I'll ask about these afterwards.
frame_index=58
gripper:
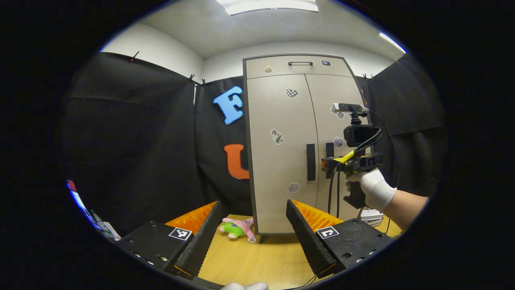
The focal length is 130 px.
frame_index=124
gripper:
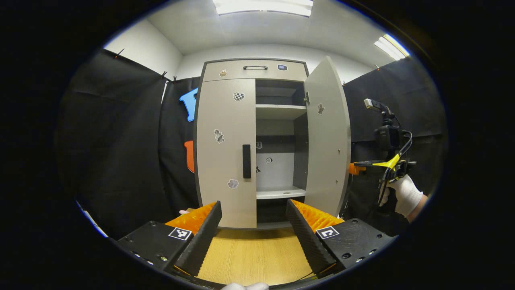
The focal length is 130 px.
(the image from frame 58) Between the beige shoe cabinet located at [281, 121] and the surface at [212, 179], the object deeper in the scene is the surface at [212, 179].
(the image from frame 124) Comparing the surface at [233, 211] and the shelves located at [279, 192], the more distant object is the shelves located at [279, 192].
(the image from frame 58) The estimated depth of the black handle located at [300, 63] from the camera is 47.9 cm.
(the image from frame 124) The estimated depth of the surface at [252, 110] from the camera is 50.1 cm.
